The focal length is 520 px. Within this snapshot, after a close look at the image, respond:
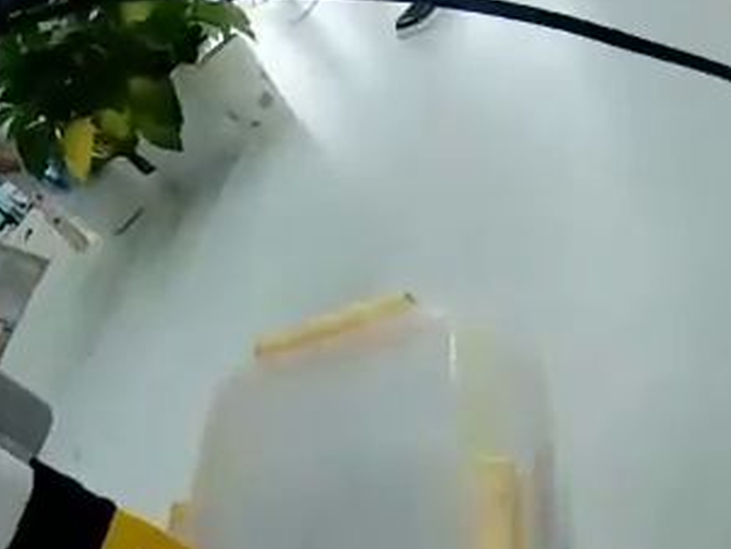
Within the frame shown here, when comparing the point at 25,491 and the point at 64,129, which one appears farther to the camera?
the point at 64,129

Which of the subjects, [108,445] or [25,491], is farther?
[108,445]

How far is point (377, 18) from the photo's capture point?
0.672 metres

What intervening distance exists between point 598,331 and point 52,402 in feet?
1.840

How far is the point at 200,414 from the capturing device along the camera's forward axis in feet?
1.026

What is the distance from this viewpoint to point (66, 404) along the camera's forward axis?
0.463 meters

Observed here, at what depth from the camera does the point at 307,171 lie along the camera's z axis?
44.2 centimetres

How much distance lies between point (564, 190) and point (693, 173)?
7.1 centimetres

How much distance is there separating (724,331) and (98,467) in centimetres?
42.3

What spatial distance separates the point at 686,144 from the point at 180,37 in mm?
494

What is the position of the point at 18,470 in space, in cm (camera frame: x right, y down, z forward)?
(-7.5, 3.7, 8.4)

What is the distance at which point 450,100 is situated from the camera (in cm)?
38.7

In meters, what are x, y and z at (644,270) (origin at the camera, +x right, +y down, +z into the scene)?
(0.120, -0.005, 0.200)

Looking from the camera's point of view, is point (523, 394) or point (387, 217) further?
point (387, 217)

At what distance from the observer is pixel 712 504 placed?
127mm

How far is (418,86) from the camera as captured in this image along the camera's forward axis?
17.23 inches

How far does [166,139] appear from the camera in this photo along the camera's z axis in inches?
19.39

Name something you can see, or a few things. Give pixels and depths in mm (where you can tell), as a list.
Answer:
- yellow latch [338,326]
- potted plant [115,66]: 453 mm
- black cable [610,37]
